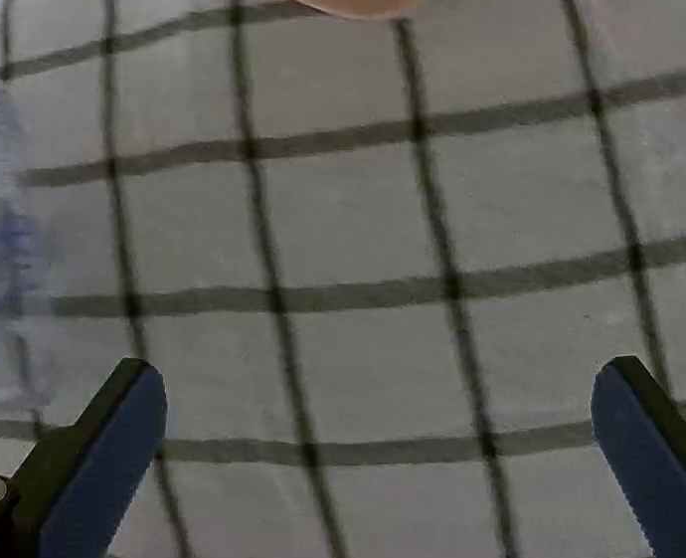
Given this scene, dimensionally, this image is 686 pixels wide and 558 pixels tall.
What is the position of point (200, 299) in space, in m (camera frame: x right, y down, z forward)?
(-0.050, 0.008, 0.213)

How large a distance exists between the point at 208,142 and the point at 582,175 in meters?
0.130

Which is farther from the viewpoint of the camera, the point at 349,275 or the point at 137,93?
the point at 137,93

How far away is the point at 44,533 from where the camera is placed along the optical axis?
0.232ft

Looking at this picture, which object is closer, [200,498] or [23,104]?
[200,498]

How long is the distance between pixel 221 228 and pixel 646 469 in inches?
6.36

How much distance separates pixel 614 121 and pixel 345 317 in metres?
0.110

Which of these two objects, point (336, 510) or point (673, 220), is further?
point (336, 510)

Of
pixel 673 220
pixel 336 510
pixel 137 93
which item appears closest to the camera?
pixel 673 220

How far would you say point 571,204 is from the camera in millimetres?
185

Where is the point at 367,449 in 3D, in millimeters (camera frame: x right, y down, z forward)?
(8, 57, 198)

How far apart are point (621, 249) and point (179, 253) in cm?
15.1

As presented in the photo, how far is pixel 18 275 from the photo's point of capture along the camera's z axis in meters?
0.203

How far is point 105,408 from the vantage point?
3.87 inches

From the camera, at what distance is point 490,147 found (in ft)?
0.629

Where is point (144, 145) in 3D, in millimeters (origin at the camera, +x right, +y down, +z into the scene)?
(-76, -49, 220)

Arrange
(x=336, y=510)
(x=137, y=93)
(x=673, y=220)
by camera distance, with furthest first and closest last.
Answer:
(x=137, y=93)
(x=336, y=510)
(x=673, y=220)

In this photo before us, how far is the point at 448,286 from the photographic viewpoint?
0.636 ft

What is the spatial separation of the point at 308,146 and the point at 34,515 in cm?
15.7

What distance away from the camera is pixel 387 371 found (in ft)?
0.648

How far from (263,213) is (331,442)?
0.081 m

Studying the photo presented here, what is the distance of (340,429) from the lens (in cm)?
20.0

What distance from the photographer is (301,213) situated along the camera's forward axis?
0.205 metres
